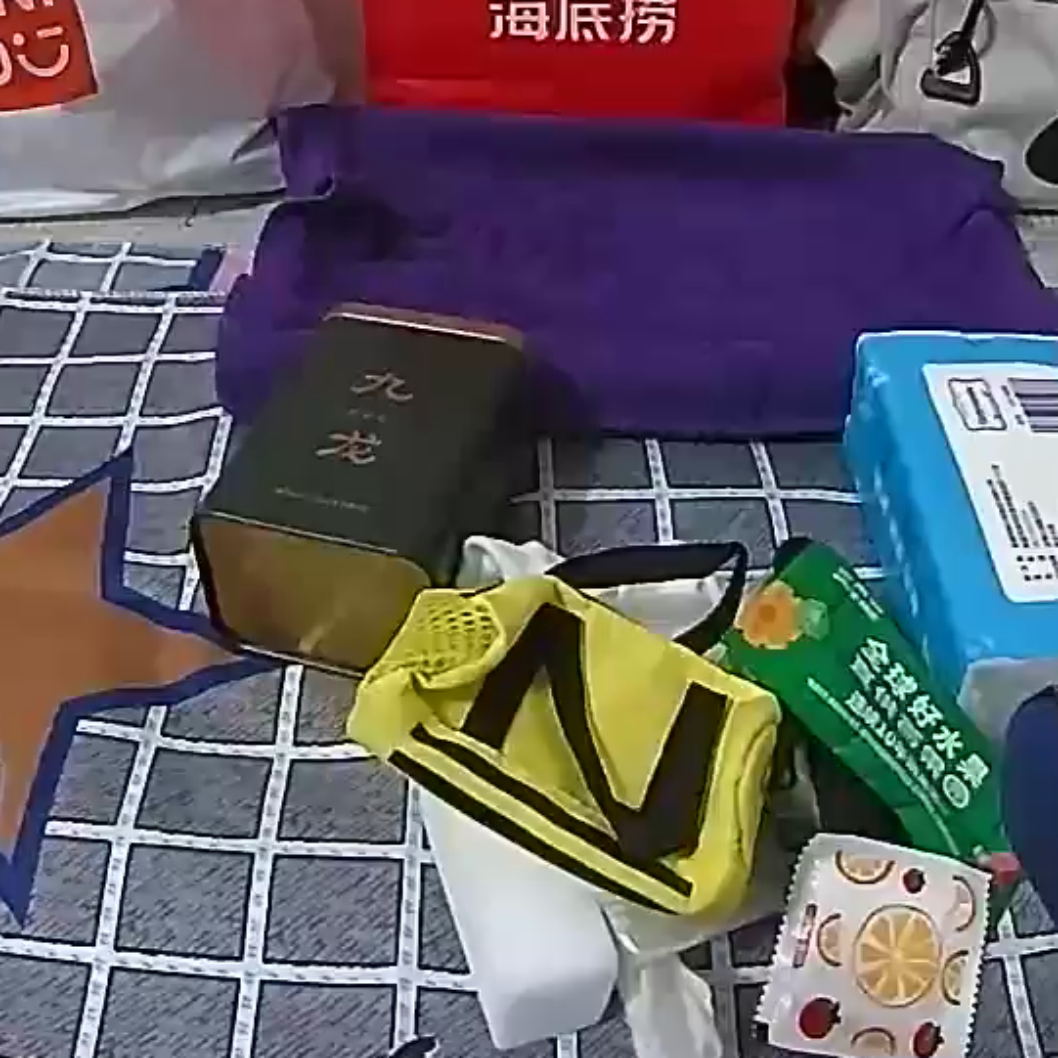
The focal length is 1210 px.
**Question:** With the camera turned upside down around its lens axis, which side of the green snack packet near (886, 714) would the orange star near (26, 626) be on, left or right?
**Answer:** Right

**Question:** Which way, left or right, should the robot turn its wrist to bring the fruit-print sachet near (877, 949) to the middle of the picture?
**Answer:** Right

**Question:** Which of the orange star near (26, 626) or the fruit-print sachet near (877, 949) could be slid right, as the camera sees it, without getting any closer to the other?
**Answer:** The fruit-print sachet

